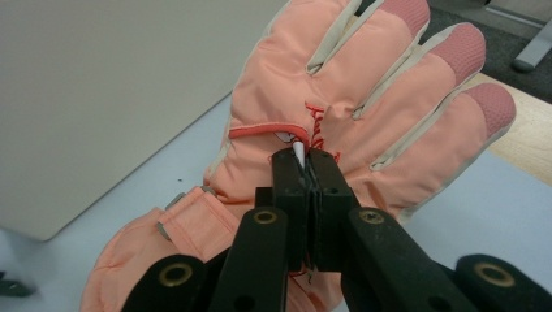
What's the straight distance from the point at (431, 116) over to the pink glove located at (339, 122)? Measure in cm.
3.7 centimetres
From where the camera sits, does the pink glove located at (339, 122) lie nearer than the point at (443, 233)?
yes
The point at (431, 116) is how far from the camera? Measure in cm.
11.5 centimetres
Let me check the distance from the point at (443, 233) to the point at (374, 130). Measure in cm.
11.5 centimetres
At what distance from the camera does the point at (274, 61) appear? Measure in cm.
11.4 centimetres
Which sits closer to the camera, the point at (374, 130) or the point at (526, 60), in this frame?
the point at (374, 130)
